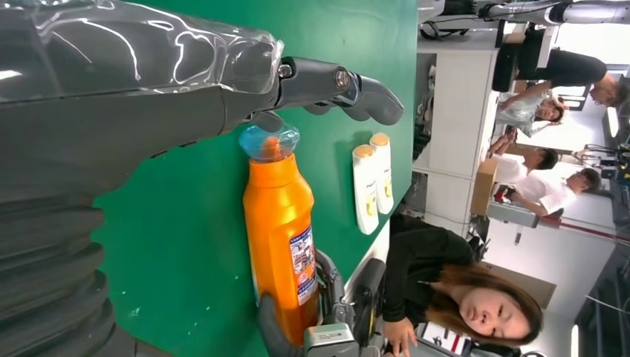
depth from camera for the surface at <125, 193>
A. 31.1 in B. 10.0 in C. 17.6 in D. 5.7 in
B

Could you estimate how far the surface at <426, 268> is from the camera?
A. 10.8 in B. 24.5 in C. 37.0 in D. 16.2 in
C

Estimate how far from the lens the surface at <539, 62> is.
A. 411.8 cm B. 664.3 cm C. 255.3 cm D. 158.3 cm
D

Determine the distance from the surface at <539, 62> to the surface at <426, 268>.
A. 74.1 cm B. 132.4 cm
B

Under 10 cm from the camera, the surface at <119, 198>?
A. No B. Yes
A

